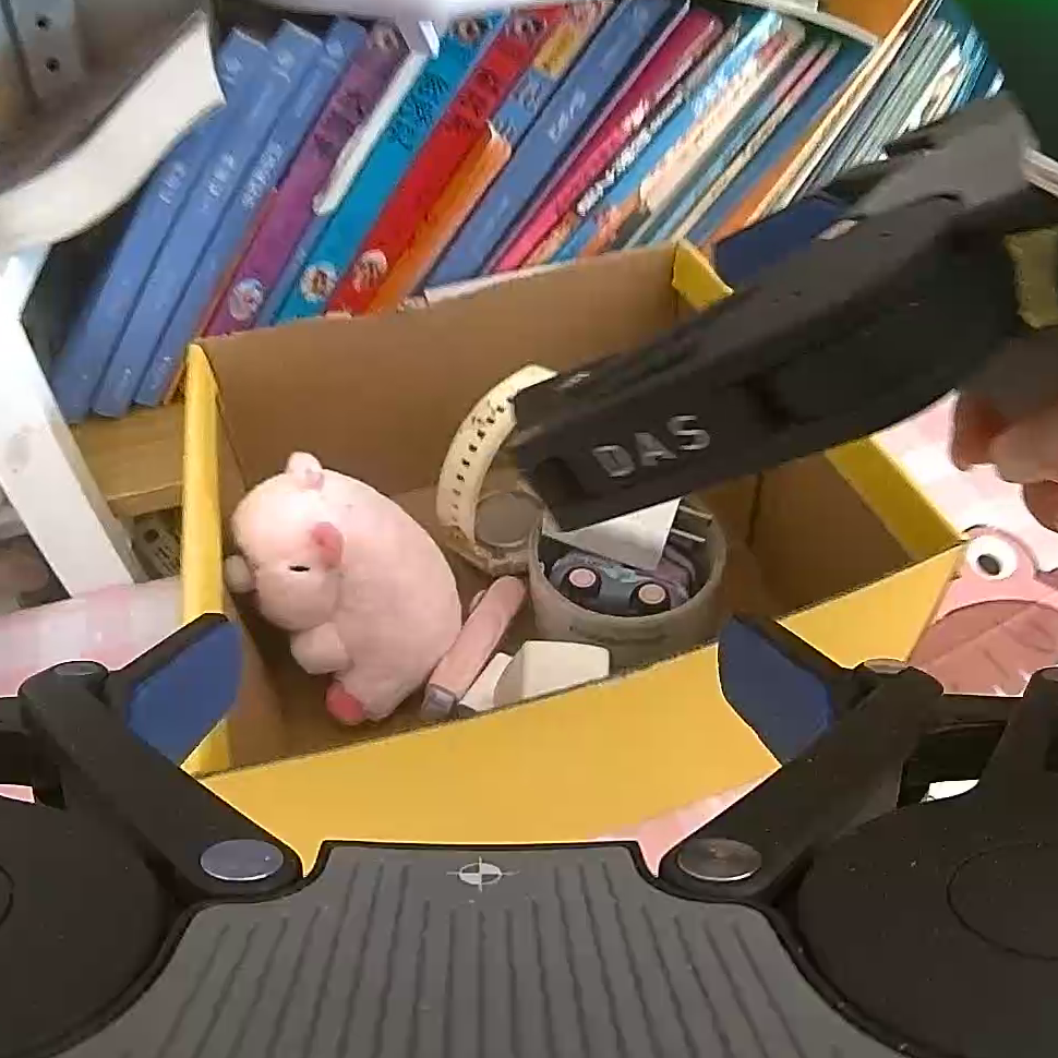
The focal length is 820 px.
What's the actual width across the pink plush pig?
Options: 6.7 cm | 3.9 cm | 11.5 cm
6.7 cm
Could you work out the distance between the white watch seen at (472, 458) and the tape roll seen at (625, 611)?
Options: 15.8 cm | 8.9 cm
8.9 cm
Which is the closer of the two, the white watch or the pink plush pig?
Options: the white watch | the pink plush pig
the pink plush pig
